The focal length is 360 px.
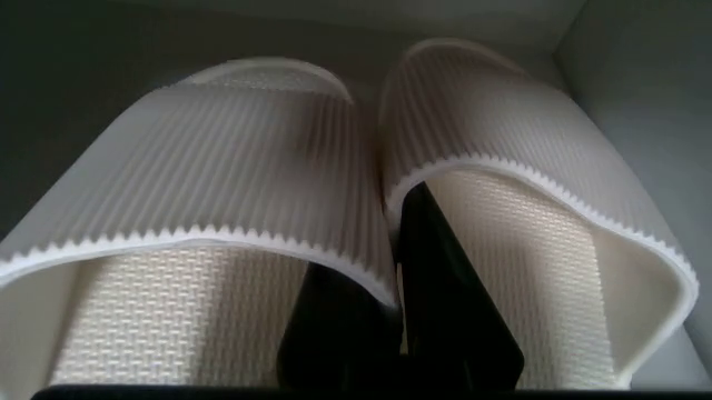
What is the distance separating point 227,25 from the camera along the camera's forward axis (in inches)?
9.65

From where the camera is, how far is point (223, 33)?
0.244 meters

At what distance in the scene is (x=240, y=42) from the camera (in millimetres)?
245

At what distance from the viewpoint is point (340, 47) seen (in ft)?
0.780
